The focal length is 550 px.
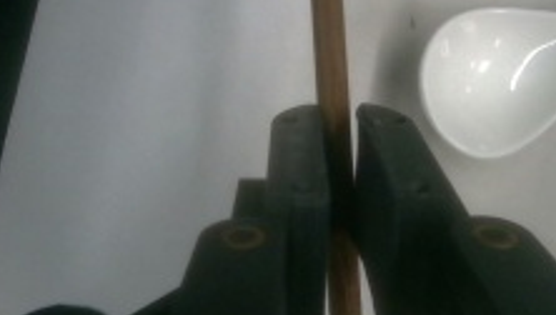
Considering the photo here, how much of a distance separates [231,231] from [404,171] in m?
0.027

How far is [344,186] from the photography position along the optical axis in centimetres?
9.3

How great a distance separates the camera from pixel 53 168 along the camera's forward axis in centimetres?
15.8

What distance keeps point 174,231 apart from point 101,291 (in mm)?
27

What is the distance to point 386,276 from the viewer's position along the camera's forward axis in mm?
76

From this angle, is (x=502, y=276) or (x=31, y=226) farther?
(x=31, y=226)

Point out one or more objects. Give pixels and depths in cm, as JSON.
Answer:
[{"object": "white spoon", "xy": [524, 68], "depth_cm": 15.7}]

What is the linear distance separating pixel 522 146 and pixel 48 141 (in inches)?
5.35

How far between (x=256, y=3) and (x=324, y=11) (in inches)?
3.15

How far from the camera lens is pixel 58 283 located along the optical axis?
0.161 meters

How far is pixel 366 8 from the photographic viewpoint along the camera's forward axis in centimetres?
16.4

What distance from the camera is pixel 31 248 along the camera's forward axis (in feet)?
0.522

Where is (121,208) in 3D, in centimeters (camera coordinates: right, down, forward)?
(-4.5, 1.5, 16.1)

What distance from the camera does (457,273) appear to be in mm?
67

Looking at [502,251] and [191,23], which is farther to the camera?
[191,23]

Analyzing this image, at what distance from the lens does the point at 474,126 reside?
150 millimetres

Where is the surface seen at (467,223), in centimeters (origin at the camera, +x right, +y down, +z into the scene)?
(2.5, 0.9, 7.1)

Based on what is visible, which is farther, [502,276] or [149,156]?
[149,156]
